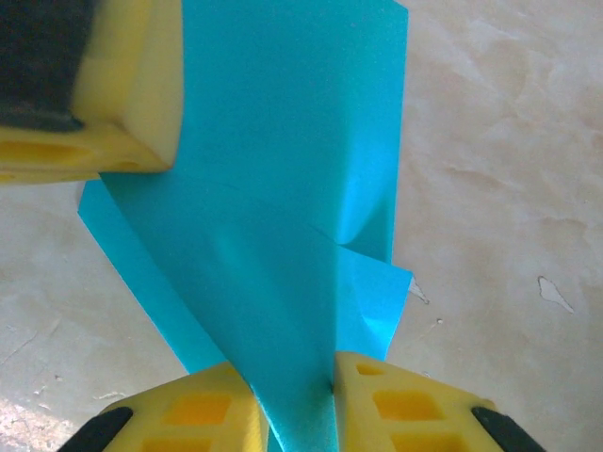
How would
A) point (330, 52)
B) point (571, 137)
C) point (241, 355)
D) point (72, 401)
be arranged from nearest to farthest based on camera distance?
point (241, 355) < point (72, 401) < point (330, 52) < point (571, 137)

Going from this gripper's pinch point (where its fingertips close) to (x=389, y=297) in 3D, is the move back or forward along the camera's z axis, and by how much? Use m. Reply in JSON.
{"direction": "forward", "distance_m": 0.023}

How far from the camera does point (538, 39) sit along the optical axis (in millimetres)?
152

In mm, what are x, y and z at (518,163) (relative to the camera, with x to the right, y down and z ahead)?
(82, -25, 138)

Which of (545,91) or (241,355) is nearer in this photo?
(241,355)

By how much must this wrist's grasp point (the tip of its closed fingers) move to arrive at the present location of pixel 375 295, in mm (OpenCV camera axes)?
(22, -16, 19)

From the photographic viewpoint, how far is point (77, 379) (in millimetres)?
102

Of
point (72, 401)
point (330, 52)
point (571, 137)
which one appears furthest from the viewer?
point (571, 137)

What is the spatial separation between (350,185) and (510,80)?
0.282 feet

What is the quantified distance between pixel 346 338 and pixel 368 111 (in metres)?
0.073

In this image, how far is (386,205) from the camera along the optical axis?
0.405 feet

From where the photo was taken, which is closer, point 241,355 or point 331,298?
point 241,355

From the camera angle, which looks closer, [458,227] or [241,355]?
[241,355]

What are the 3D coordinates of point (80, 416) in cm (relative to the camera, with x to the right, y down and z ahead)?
(-6.1, 5.1, 10.1)

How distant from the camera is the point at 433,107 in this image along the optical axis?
13.7cm

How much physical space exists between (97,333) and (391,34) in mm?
138

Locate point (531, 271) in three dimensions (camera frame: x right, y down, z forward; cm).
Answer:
(8.2, 1.5, 13.0)

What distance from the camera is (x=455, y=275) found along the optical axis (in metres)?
0.126

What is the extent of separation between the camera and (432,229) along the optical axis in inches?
5.03

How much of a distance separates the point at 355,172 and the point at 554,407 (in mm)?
102

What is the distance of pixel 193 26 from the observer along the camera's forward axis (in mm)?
116

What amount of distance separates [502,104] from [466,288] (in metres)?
0.074

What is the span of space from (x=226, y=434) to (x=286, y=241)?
57 mm

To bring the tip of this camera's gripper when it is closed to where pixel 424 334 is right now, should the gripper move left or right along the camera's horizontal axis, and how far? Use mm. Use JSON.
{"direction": "right", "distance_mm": 39}

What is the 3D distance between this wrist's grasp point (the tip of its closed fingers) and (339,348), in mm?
12

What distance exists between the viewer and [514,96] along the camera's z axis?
0.473ft

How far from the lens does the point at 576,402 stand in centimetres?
12.4
